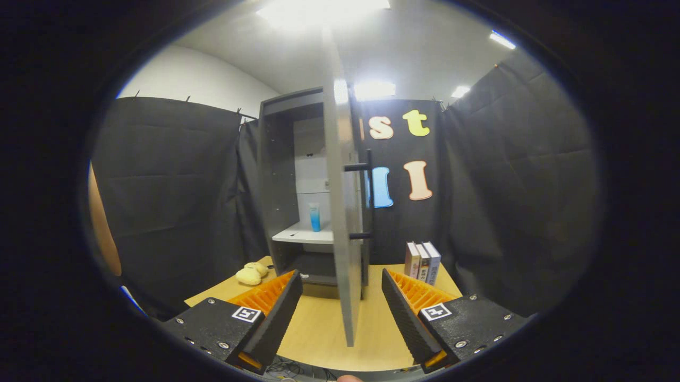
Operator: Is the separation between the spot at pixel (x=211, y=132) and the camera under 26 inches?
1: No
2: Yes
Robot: 1
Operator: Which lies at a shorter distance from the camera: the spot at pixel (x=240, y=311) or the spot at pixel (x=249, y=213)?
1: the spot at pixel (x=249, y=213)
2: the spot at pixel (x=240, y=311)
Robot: 2
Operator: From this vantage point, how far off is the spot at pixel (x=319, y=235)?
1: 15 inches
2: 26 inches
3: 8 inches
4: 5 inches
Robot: 2
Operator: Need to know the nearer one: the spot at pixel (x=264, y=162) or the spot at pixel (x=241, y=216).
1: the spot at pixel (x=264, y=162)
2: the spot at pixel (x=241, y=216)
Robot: 1
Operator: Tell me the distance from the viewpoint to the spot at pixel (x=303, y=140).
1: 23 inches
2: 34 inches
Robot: 2
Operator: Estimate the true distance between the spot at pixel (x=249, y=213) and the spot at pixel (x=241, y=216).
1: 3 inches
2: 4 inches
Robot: 1
